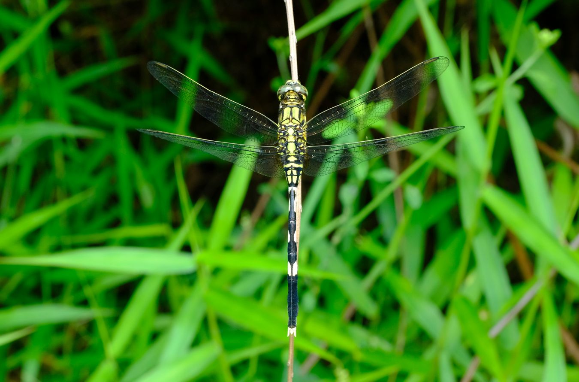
Prompt: Estimate the distance from the camera to the green grass blade at 529,164.
(a) 180 millimetres (b) 111 millimetres
Response: (a) 180 millimetres

